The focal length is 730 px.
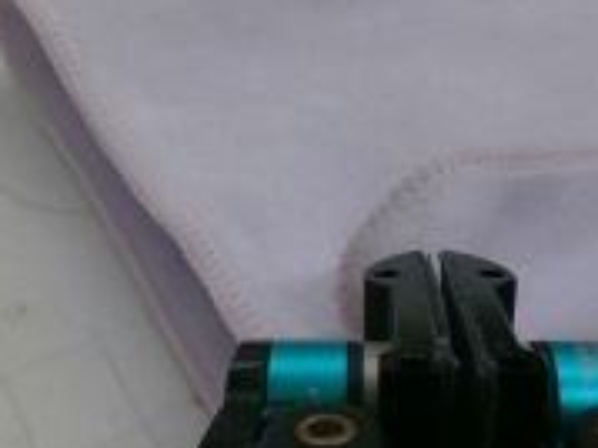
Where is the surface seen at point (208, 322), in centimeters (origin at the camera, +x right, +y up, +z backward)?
(-1.9, -2.1, -15.3)

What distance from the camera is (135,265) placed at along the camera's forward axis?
0.170 meters

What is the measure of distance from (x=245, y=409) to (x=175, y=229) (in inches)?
3.00

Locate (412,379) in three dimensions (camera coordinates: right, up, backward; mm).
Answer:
(13, -17, -79)

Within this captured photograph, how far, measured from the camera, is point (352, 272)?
0.153m

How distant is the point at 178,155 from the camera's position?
0.178m

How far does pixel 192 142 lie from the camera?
0.183m

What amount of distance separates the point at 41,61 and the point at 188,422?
0.107 metres

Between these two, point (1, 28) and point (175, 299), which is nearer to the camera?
point (175, 299)

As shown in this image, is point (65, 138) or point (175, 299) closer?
point (175, 299)

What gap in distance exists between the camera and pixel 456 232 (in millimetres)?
156

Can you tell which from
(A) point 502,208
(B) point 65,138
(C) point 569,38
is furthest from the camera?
(C) point 569,38

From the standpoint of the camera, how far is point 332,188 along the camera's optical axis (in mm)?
179

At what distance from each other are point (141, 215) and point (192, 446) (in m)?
0.058

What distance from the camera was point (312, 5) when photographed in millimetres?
234

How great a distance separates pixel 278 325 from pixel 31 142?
10.2 centimetres

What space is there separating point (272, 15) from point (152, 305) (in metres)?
0.105

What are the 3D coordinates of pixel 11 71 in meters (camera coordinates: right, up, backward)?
(-0.077, 0.041, -0.207)

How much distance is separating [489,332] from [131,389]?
90 mm

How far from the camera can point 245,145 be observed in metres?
0.187

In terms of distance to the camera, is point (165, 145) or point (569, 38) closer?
point (165, 145)

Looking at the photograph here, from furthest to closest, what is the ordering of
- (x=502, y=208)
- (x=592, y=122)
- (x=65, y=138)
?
(x=592, y=122)
(x=65, y=138)
(x=502, y=208)

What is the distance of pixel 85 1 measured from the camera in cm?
20.7
